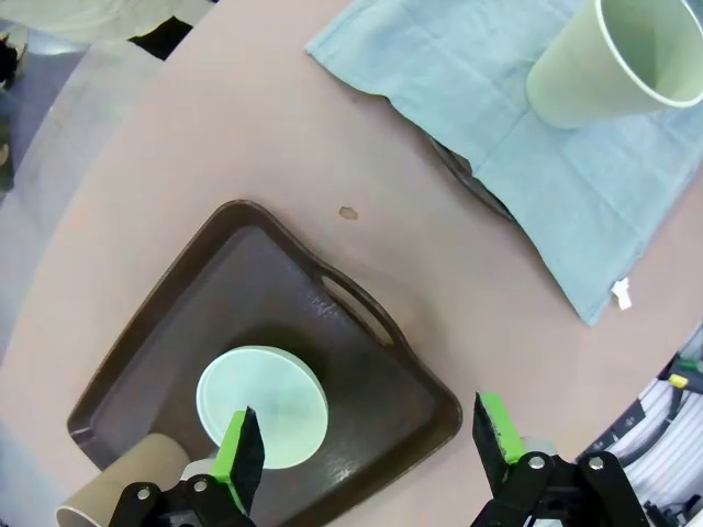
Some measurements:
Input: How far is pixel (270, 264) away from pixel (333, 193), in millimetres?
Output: 82 millimetres
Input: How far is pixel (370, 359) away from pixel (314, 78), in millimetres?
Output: 254 millimetres
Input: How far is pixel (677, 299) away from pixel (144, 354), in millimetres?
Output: 565 millimetres
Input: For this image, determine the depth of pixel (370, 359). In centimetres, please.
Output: 35.1 centimetres
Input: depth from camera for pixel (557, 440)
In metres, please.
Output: 0.355 metres
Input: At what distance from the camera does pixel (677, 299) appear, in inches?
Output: 12.6 inches
